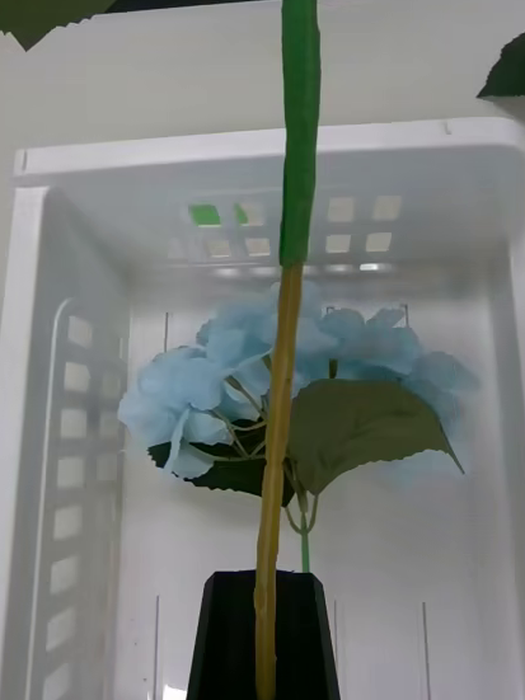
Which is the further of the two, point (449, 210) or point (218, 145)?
point (449, 210)

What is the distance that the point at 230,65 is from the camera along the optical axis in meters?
0.379

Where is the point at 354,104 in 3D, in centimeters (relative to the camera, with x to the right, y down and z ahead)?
(6.8, -18.1, 36.1)

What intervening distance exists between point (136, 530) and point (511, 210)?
0.953 feet

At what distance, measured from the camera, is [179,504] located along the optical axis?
31.3cm

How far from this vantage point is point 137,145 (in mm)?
236

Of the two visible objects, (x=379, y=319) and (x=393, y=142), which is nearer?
(x=393, y=142)

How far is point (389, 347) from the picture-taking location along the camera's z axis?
0.246 meters

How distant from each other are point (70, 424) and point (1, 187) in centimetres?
22.5

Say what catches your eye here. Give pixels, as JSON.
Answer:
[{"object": "stem", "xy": [298, 98]}]

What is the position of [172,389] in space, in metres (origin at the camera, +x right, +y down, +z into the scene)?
(-0.044, 0.019, 0.245)

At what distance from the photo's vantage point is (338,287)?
1.075ft

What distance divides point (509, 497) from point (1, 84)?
48.0 cm

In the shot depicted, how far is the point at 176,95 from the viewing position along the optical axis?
0.379 m

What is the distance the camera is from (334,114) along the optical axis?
1.186 ft

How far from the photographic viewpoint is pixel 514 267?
11.32 inches

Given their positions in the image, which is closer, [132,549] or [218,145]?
[218,145]

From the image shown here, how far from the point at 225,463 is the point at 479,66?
0.336 metres
